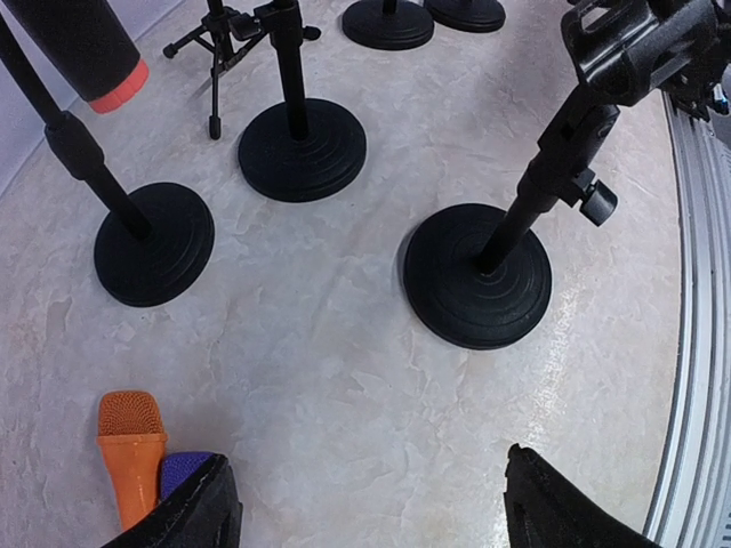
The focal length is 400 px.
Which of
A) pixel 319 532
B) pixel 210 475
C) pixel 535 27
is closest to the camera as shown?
pixel 210 475

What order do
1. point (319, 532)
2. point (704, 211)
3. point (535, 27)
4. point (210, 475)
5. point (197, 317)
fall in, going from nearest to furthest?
point (210, 475) < point (319, 532) < point (197, 317) < point (704, 211) < point (535, 27)

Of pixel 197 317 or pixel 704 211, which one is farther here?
pixel 704 211

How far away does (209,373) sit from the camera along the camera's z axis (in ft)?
0.864

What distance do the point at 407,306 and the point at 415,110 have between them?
0.200 m

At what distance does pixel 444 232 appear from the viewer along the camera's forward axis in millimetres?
299

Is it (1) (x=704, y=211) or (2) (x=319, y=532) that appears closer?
(2) (x=319, y=532)

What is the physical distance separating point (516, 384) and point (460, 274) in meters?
0.089

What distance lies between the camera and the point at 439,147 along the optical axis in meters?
0.349

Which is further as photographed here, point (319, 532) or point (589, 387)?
point (589, 387)

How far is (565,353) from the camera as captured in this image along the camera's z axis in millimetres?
275

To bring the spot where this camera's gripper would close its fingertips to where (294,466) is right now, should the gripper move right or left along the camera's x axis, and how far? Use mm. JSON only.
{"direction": "left", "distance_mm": 49}

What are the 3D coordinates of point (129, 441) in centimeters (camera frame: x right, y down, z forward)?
(-14.2, 10.0, 20.0)

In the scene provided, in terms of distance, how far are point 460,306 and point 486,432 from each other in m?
0.089

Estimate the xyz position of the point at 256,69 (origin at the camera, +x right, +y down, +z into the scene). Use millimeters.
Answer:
(-121, -225, 392)

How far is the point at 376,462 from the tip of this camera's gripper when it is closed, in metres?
0.166

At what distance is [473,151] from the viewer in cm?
34.9

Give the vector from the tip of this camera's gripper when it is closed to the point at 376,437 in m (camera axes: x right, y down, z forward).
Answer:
(0.005, 0.056, 0.156)

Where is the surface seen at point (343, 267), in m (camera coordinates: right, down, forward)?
(-0.017, -0.005, 0.299)

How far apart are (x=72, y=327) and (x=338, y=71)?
35.6 cm

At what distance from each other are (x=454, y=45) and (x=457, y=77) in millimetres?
65

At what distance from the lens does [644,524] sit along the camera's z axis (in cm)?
21.8

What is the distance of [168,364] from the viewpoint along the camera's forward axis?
0.264 m

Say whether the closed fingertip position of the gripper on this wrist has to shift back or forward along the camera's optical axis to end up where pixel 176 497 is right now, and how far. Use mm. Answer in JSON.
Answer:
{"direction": "back", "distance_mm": 25}

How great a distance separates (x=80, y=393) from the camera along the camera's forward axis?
0.821 ft

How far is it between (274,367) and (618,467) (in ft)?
0.876

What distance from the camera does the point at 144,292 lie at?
0.274 m
